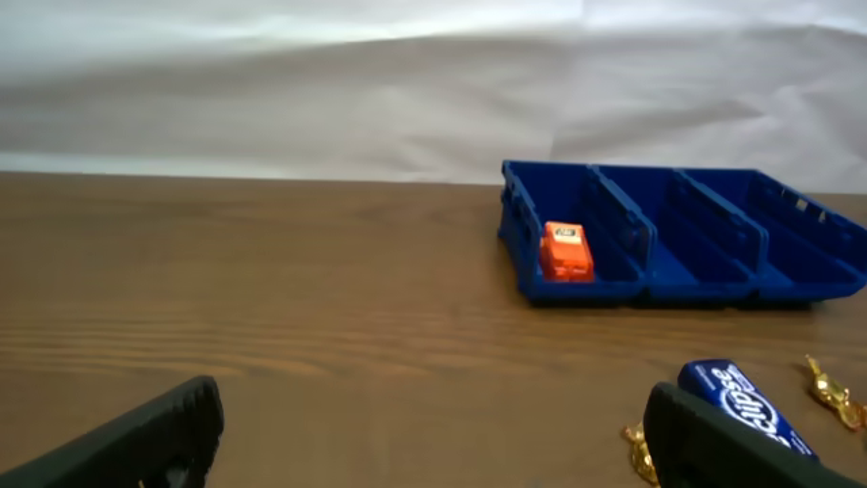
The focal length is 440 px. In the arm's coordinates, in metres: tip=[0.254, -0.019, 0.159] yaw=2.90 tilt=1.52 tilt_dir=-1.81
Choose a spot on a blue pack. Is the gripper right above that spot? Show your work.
Blue pack: at (744, 404)
Spot straight below the gripper: below the image
Offset right in the image ≈ 0.207 m
Offset up in the image ≈ 0.141 m
Image right, in the arm's axes = (cos(yaw), sin(yaw)) = (cos(2.90), sin(2.90)) = (-0.971, 0.239)
Image up, in the arm's axes = (-sin(yaw), cos(yaw)) = (-0.239, -0.971)
Move = offset right × image right + offset up × image up = 0.207 × (-0.971, 0.239) + 0.141 × (-0.239, -0.971) = (-0.235, -0.087) m
Goal = tip + move = (0.254, -0.019) + (-0.235, -0.087) = (0.019, -0.106) m
Length of the move = √((-0.235)² + (-0.087)²) = 0.251 m
Lined up (within 0.02 m)? 0.251 ≥ 0.02, so no
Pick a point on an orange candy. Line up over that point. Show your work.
Orange candy: at (565, 254)
Spot straight below the gripper: below the image
Offset right in the image ≈ 0.115 m
Offset up in the image ≈ 0.278 m
Image right, in the arm's axes = (cos(yaw), sin(yaw)) = (cos(2.90), sin(2.90)) = (-0.971, 0.239)
Image up, in the arm's axes = (-sin(yaw), cos(yaw)) = (-0.239, -0.971)
Move = offset right × image right + offset up × image up = 0.115 × (-0.971, 0.239) + 0.278 × (-0.239, -0.971) = (-0.178, -0.242) m
Goal = tip + move = (0.254, -0.019) + (-0.178, -0.242) = (0.076, -0.261) m
Length of the move = √((-0.178)² + (-0.242)²) = 0.300 m
Lined up already (within 0.02 m)? 0.300 ≥ 0.02, so no
